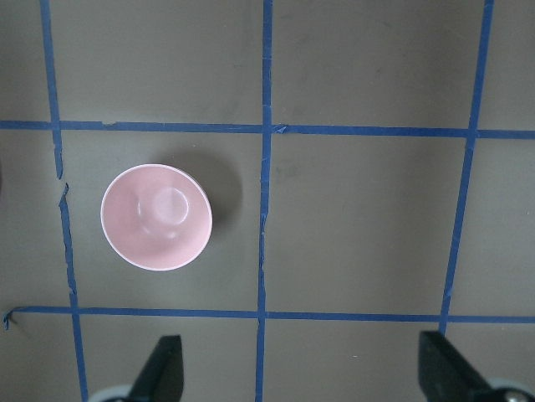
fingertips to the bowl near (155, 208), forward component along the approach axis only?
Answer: About 305 millimeters along the axis.
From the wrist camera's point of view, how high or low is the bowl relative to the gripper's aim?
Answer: Just 18 millimeters up.
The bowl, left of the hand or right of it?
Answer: I'd say left.
